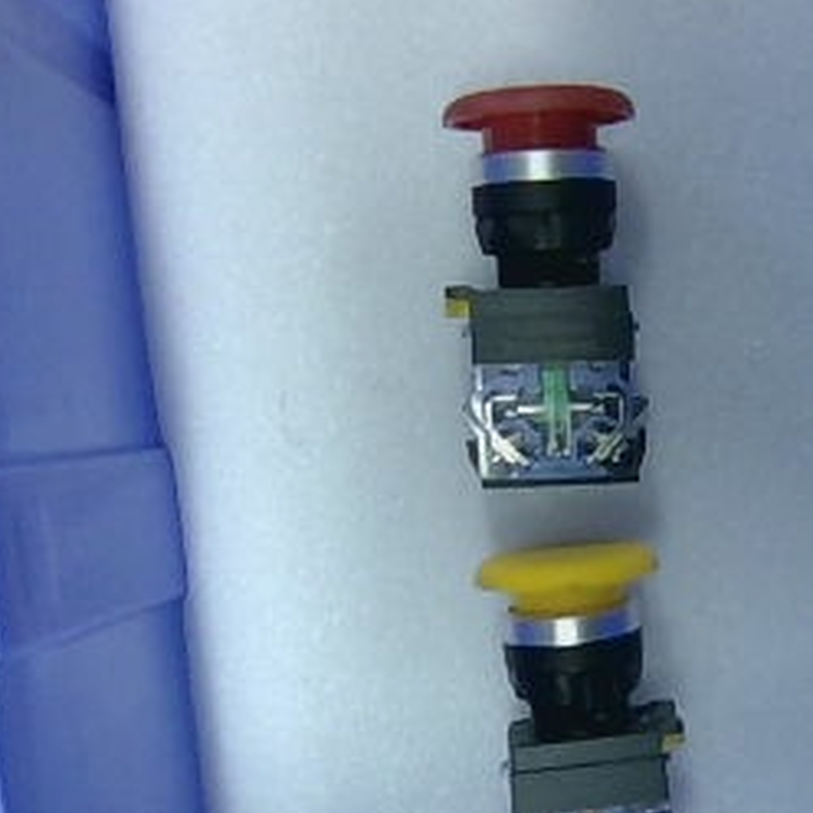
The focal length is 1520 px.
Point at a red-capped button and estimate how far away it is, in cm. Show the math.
Location: (516, 116)
Edge pixels: (444, 122), (634, 113)
Span in pixels = √((634 − 444)² + (122 − 113)²) = 190 px
Real span ≈ 3.7 cm
Depth = focal length × real span ÷ span in pixels = 1520 × 3.7 ÷ 190 = 29.6 cm
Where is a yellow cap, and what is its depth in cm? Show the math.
Location: (575, 578)
Edge pixels: (487, 587), (644, 575)
Span in pixels = √((644 − 487)² + (587 − 575)²) = 157 px
Real span ≈ 3.2 cm
Depth = focal length × real span ÷ span in pixels = 1520 × 3.2 ÷ 157 = 31.0 cm
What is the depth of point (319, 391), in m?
0.33
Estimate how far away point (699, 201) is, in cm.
32.7
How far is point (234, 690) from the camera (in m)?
0.34
